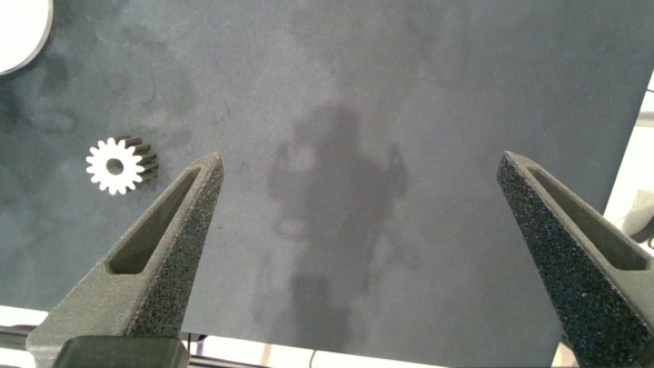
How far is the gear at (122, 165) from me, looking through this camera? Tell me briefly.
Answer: Measured from the camera, the gear at (122, 165) is 33.2 cm away.
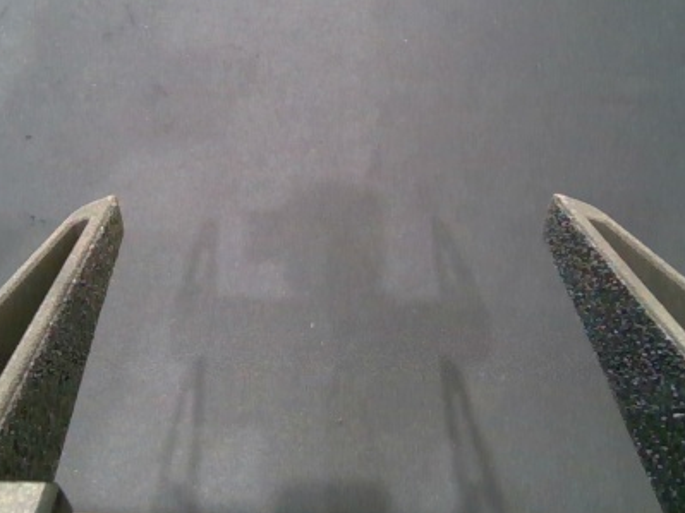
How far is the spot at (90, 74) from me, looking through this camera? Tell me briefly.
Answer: Measured from the camera, the spot at (90, 74) is 26.6 cm away.
